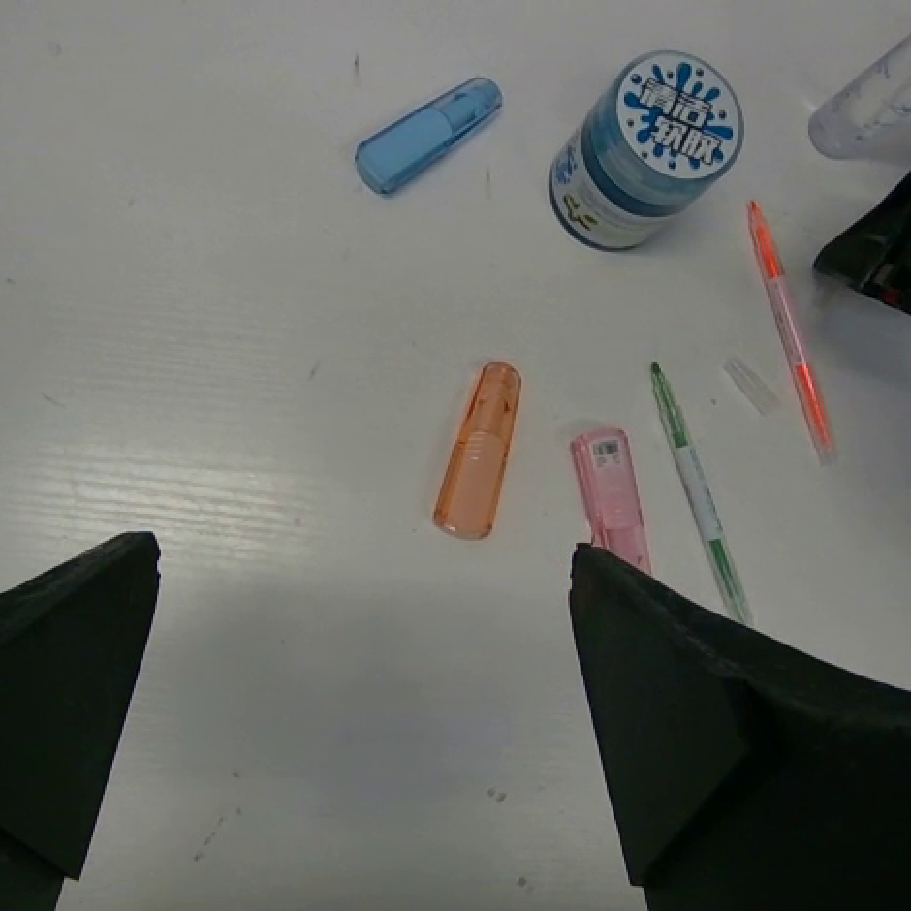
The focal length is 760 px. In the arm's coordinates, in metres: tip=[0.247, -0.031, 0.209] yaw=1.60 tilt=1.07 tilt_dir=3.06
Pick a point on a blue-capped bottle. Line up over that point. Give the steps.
Blue-capped bottle: at (658, 140)
Going straight down, the gripper lands at: (293, 583)
Gap right in the image: about 0.145 m
Gap up in the image: about 0.187 m
Image right, in the arm's axes = (cos(yaw), sin(yaw)) = (cos(1.60), sin(1.60)) = (-0.029, 1.000)
Image up, in the arm's axes = (-sin(yaw), cos(yaw)) = (-1.000, -0.029)
Move = gap right * image right + gap up * image up = 0.145 * (-0.029, 1.000) + 0.187 * (-1.000, -0.029) = (-0.191, 0.140) m
Goal = tip + move = (0.247, -0.031) + (-0.191, 0.140) = (0.056, 0.109) m
Length of the move = sqrt((-0.191)^2 + 0.140^2) = 0.237 m
Lined up already (within 0.02 m)? 0.237 >= 0.02, so no
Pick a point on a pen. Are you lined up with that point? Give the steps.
Pen: at (766, 252)
Going straight down, the gripper lands at: (293, 583)
Gap right in the image: about 0.244 m
Gap up in the image: about 0.177 m
Image right, in the arm's axes = (cos(yaw), sin(yaw)) = (cos(1.60), sin(1.60)) = (-0.029, 1.000)
Image up, in the arm's axes = (-sin(yaw), cos(yaw)) = (-1.000, -0.029)
Move = gap right * image right + gap up * image up = 0.244 * (-0.029, 1.000) + 0.177 * (-1.000, -0.029) = (-0.184, 0.239) m
Goal = tip + move = (0.247, -0.031) + (-0.184, 0.239) = (0.063, 0.208) m
Length of the move = sqrt((-0.184)^2 + 0.239^2) = 0.302 m
Lined up (within 0.02 m)? 0.302 >= 0.02, so no
